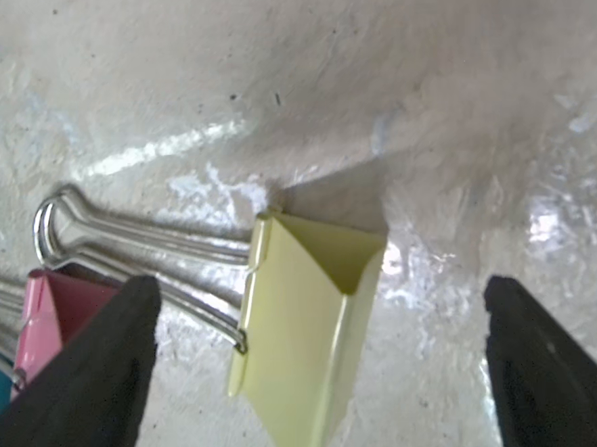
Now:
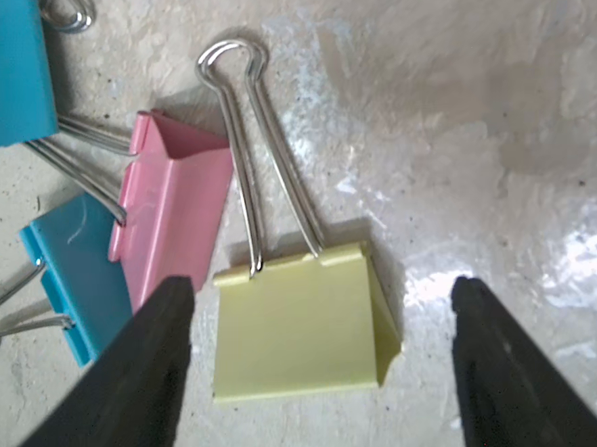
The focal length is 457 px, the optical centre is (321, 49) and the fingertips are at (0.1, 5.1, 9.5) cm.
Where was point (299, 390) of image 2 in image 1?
out of view
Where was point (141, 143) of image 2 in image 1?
[35, 307]
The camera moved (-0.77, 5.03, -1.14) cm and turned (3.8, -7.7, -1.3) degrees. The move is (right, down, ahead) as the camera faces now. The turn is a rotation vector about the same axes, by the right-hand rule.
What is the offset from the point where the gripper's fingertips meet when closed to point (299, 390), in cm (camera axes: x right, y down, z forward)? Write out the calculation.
In image 1: out of view, so can't triangulate
Depth by eye: about 12.4 cm
Right of the camera: about -0.6 cm
Down from the camera: about 8.7 cm
Offset = (right, down, depth) - fingertips = (-0.6, 8.7, 12.4) - (0.1, 5.1, 9.5) = (-0.7, 3.6, 2.9) cm
Would the fingertips close on that exact spot? no
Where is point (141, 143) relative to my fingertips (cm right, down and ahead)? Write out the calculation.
In image 1: (35, 307)
Lens distortion: small
With the camera's turn undone = (35, 307) rotated by (-3.8, 7.7, 1.3) degrees = (100, 322)
Parallax in y = 322 - 143 = 179 px
Pixels from centre = 322 - 49 = 273 px
Depth = (focal length * move down - pixels from centre * move ahead) / parallax = (457 * 5.03 - 273 * (-1.14)) / 179 = (2298.71 - (-311.22)) / 179 = 2609.93 / 179 = 14.6 cm
Right of the camera: about -5.8 cm
Down from the camera: about 2.8 cm
Offset = (right, down, depth) - fingertips = (-5.8, 2.8, 14.6) - (0.1, 5.1, 9.5) = (-5.9, -2.3, 5.1) cm
Would the fingertips close on that exact spot? no
